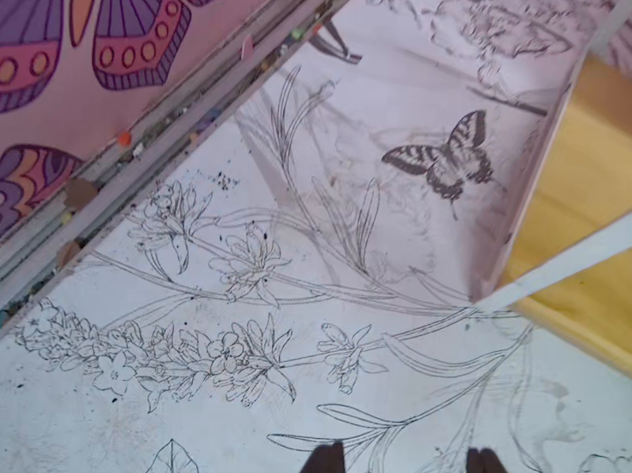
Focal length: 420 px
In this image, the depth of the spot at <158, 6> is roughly 0.315 m.
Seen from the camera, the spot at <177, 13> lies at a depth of 0.328 m.
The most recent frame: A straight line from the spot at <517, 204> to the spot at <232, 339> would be 0.203 m long.
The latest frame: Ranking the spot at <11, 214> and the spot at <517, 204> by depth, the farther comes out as the spot at <11, 214>.
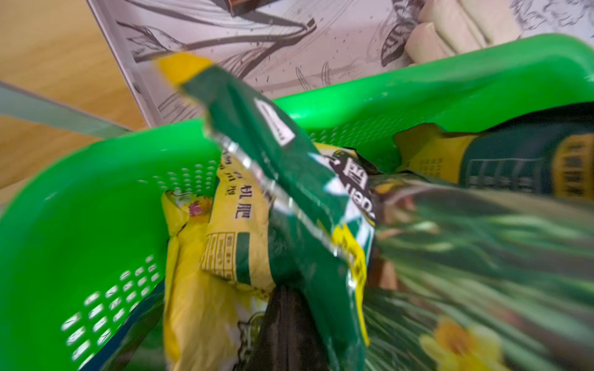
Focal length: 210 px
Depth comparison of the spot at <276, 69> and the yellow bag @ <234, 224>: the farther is the spot at <276, 69>.
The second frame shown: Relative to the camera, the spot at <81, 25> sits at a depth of 0.136 m.
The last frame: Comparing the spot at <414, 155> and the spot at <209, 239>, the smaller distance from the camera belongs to the spot at <209, 239>.
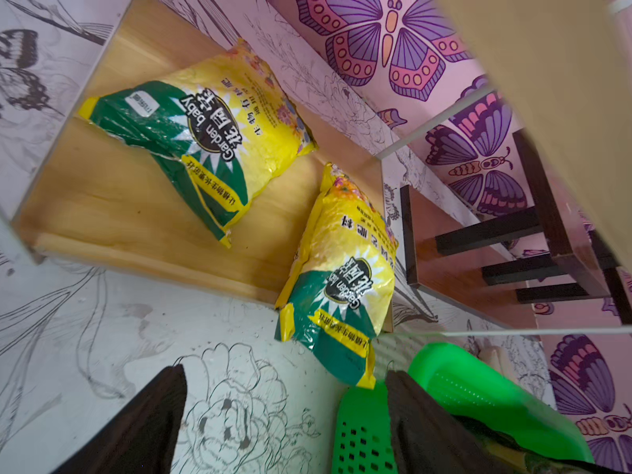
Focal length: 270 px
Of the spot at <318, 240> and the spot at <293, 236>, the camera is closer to the spot at <318, 240>.
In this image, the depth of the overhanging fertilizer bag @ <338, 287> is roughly 0.184 m.
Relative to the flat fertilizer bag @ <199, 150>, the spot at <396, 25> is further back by 0.223 m.
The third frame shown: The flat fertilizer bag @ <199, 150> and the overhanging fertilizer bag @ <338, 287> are 0.124 m apart.
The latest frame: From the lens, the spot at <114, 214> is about 0.133 m away.
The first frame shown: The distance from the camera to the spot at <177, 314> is 0.265 m.
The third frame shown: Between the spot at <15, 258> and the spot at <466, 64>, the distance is 0.545 m.
